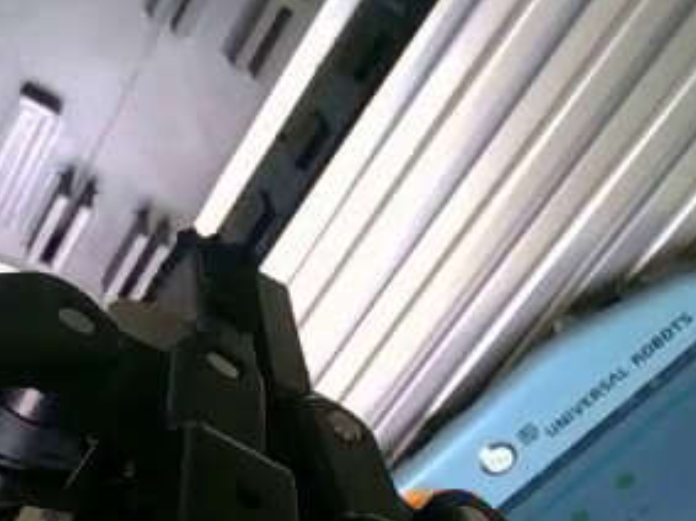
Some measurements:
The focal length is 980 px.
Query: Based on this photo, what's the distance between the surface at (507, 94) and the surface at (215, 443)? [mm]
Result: Estimated: 355 mm.
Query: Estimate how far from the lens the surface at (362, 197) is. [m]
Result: The camera is 0.436 m from the surface at (362, 197).
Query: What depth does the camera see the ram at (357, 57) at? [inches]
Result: Depth: 6.5 in.
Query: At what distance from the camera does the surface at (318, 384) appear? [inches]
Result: Somewhere near 18.5 in.
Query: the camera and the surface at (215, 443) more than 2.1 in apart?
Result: yes
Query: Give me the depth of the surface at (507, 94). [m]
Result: About 0.430 m from the camera.
